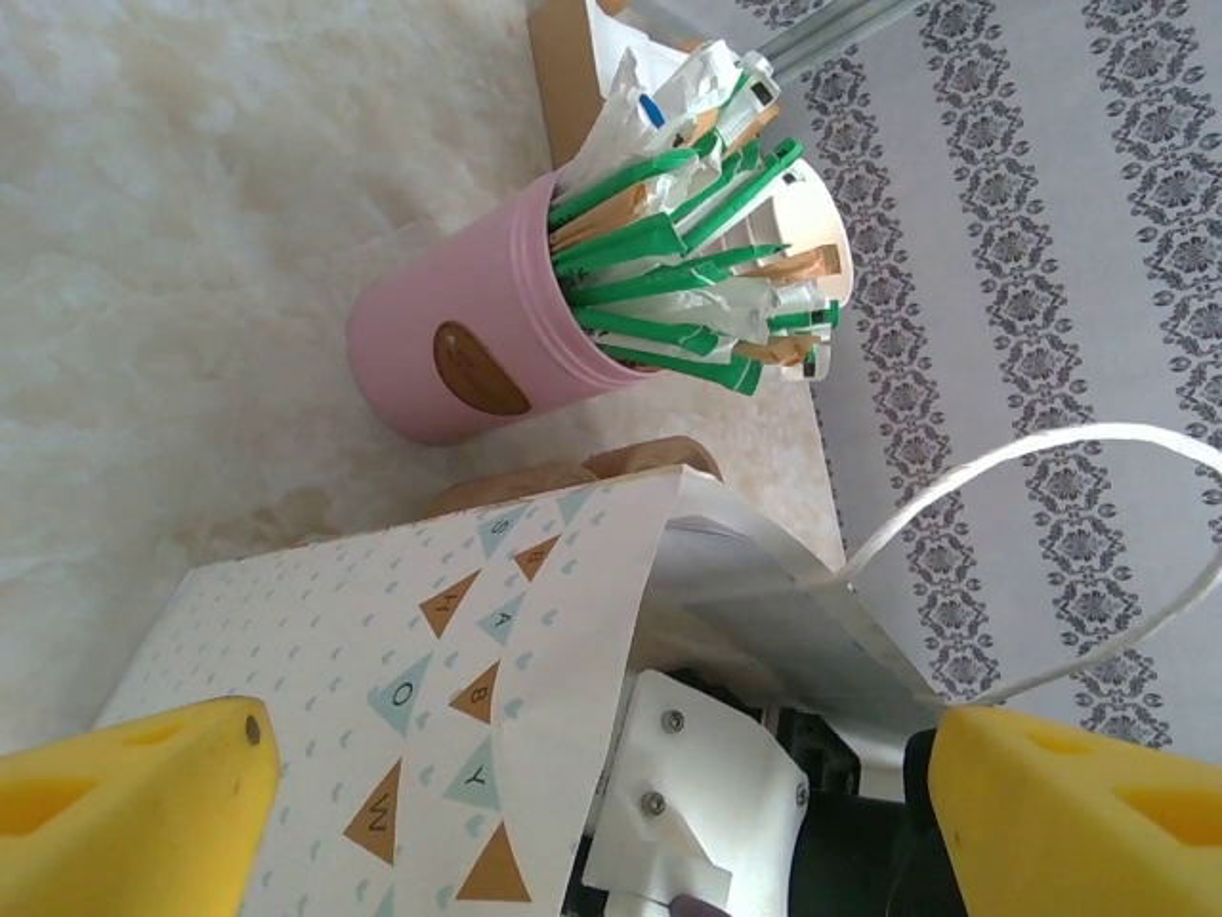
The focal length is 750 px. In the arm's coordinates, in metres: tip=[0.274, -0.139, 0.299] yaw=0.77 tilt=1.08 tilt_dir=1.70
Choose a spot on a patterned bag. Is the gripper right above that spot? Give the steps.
Patterned bag: pixel (382, 669)
Where the gripper would land: (31, 722)
Error right in the image ≈ 0.026 m
Error up in the image ≈ 0.012 m
Image right, in the arm's axes = (cos(yaw), sin(yaw)) = (cos(0.77), sin(0.77)) = (0.718, 0.696)
Image up, in the arm's axes = (-sin(yaw), cos(yaw)) = (-0.696, 0.718)
Move = error right × image right + error up × image up = 0.026 × (0.718, 0.696) + 0.012 × (-0.696, 0.718) = (0.010, 0.027) m
Goal = tip + move = (0.274, -0.139) + (0.010, 0.027) = (0.284, -0.112) m
Length of the move = √(0.010² + 0.027²) = 0.029 m
Lined up (within 0.02 m)? 0.029 ≥ 0.02, so no
